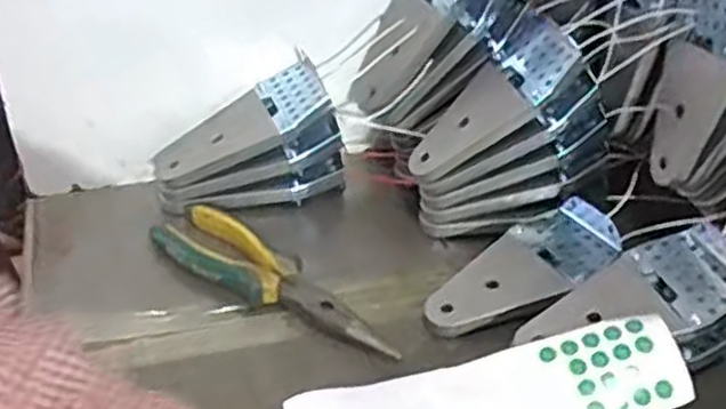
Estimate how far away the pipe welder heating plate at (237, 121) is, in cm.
58.1
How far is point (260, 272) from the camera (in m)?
0.507
